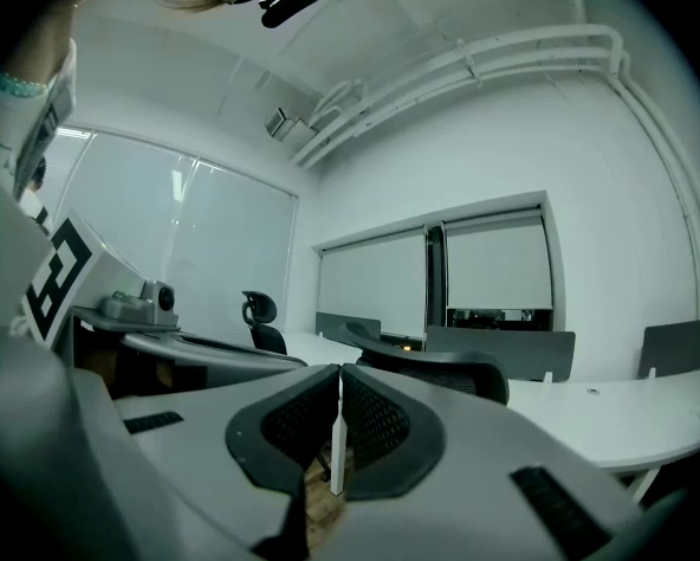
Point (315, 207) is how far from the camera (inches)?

Approx. 83.0 in.

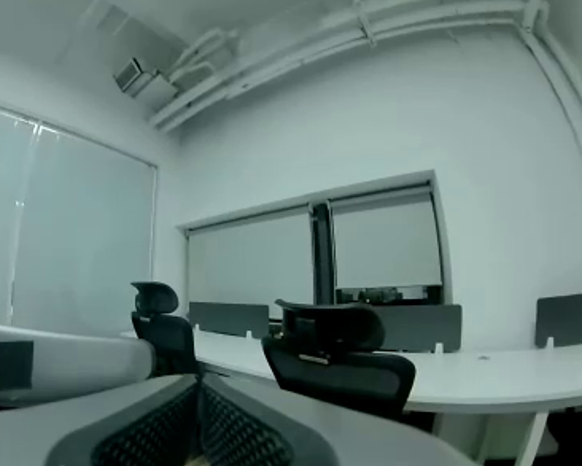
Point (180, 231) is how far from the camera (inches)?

Approx. 86.6 in.

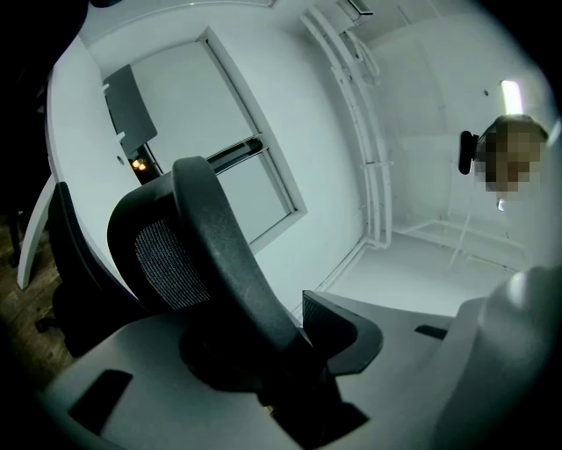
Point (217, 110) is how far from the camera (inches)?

Approx. 31.2 in.

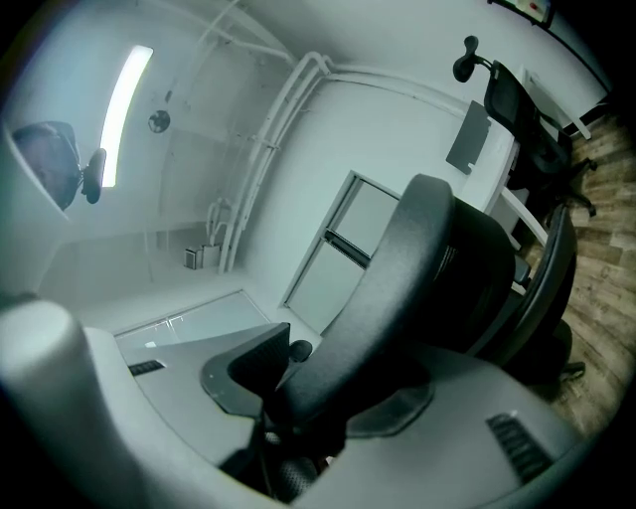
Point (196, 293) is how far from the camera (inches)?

Approx. 67.0 in.

